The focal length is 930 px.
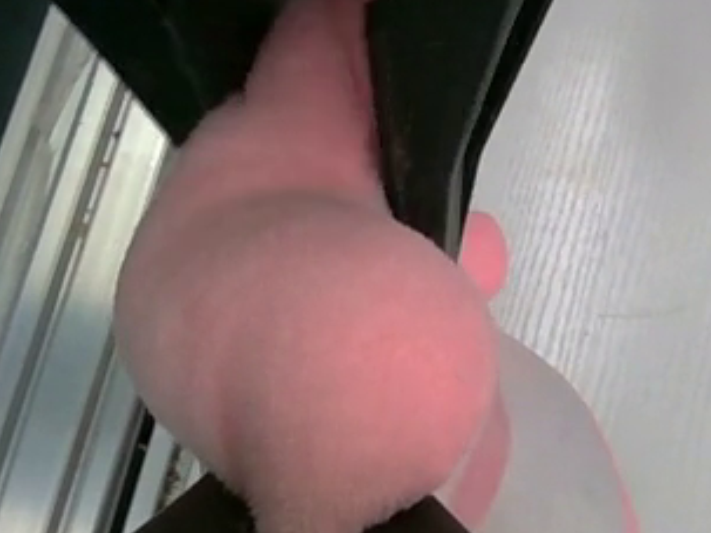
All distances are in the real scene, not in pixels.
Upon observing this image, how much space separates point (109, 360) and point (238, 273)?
289mm

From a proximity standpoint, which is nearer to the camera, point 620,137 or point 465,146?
point 465,146

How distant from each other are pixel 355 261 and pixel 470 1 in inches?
1.22

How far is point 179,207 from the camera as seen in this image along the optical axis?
0.12 meters

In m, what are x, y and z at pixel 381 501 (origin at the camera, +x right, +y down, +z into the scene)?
(0.003, 0.023, 0.092)

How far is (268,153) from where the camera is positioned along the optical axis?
0.400 feet

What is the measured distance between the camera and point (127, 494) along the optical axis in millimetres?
368

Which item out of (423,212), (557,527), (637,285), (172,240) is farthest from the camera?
(637,285)

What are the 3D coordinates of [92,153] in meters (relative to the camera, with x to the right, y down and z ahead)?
(-0.111, -0.047, 0.393)

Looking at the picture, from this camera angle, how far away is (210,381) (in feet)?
0.33

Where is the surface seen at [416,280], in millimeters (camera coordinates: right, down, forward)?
(7, 2, 101)

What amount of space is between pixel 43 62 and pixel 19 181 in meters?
0.05

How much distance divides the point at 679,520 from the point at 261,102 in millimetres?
290

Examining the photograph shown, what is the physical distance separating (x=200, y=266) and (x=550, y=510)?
0.10 meters

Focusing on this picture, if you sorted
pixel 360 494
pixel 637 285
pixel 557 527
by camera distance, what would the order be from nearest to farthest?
1. pixel 360 494
2. pixel 557 527
3. pixel 637 285

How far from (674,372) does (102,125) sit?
10.12 inches

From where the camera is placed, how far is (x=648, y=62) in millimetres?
398

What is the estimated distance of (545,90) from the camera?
396 millimetres

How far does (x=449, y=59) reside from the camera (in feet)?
0.36

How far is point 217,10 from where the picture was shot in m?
0.12

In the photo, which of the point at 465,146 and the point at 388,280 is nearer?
the point at 388,280

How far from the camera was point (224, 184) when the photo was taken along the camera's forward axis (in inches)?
4.68

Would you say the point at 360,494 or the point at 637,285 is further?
the point at 637,285
